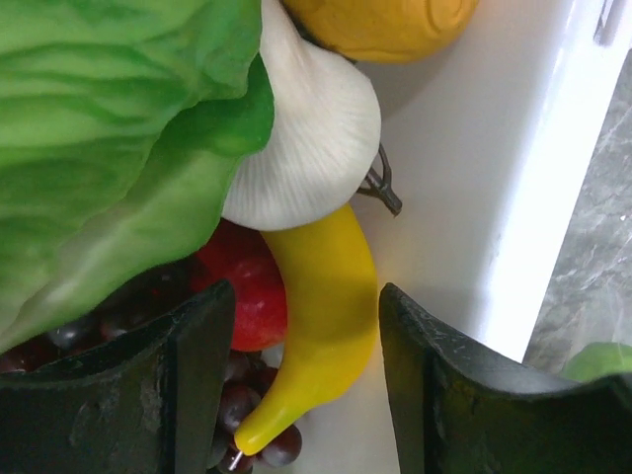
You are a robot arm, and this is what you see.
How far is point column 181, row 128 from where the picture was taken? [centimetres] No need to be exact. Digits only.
8
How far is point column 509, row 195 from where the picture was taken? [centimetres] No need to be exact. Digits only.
11
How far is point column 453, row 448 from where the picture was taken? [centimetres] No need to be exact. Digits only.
6
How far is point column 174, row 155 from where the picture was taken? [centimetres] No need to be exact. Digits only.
8
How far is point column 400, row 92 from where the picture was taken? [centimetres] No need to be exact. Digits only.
15
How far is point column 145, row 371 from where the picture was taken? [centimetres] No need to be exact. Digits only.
8
